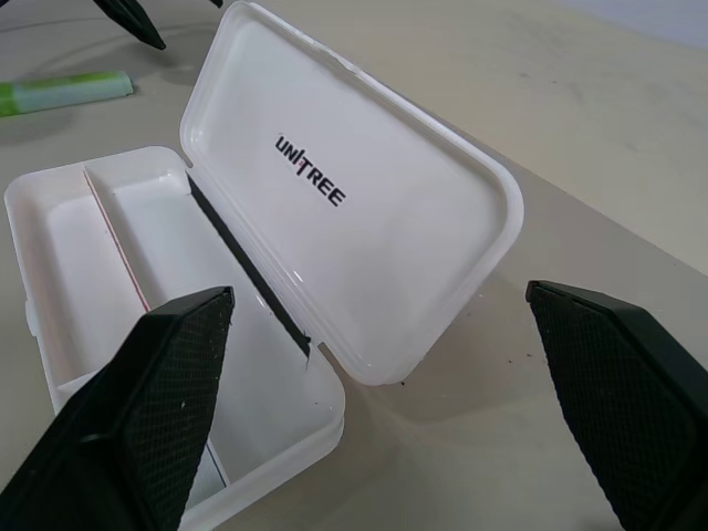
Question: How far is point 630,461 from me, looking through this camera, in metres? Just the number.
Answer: 0.065

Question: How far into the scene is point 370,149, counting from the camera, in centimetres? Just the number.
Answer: 12.3

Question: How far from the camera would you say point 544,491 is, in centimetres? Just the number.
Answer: 10.3

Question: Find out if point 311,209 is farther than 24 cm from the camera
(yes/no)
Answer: No.

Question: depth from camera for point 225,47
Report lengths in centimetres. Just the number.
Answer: 16.9

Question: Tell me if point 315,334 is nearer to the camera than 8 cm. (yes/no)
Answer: No.

